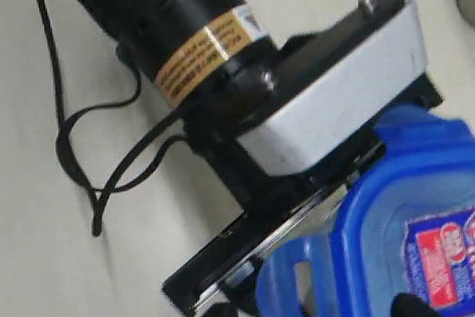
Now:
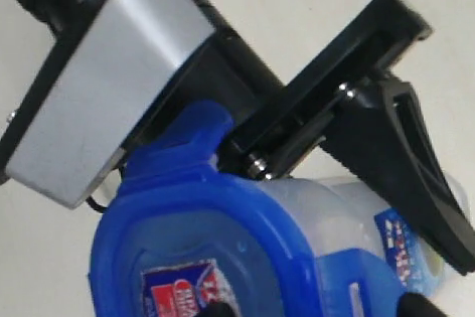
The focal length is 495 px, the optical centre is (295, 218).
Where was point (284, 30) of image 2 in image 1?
[268, 18]
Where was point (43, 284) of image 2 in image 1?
[5, 207]
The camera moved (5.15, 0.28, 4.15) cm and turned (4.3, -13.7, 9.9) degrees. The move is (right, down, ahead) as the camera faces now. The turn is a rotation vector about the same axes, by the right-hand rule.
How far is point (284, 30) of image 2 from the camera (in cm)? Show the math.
Same point in image 1: (268, 18)
Lens distortion: small
With the camera's turn undone = (268, 18) rotated by (-4.3, 13.7, -9.9) degrees = (355, 56)
Shift in x = 355 - 284 = 71 px
Pixels from centre = 355 - 295 = 60 px
Depth = (focal length * move right - pixels from centre * move ahead) / shift = (495 * 5.15 - 60 * 4.15) / 71 = (2549.25 - 249) / 71 = 2300.25 / 71 = 32.4 cm
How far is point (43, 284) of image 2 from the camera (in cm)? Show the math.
Same point in image 1: (5, 207)
Lens distortion: small
With the camera's turn undone = (5, 207) rotated by (-4.3, 13.7, -9.9) degrees = (151, 279)
Shift in x = 151 - 43 = 108 px
Pixels from centre = 151 - 295 = -144 px
Depth = (focal length * move right - pixels from centre * move ahead) / shift = (495 * 5.15 - (-144) * 4.15) / 108 = (2549.25 - (-597.6)) / 108 = 3146.85 / 108 = 29.1 cm
